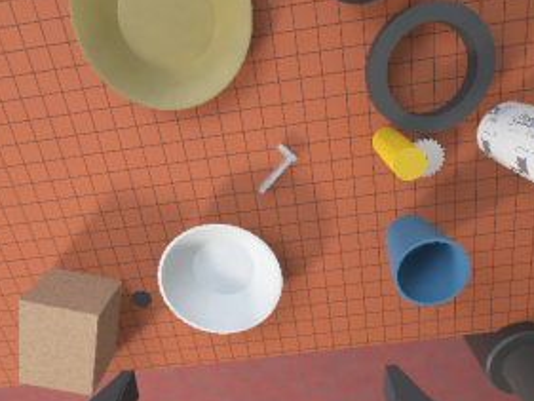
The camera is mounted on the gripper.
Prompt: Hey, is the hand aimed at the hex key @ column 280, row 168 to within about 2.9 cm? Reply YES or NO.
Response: YES

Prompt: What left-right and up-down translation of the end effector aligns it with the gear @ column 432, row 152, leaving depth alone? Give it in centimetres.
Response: Approximately 14.7 cm to the right and 0.4 cm up.

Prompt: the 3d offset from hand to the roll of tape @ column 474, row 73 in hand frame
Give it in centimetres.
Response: 17.1 cm to the right, 7.5 cm up and 28.7 cm forward, relative to the hand.

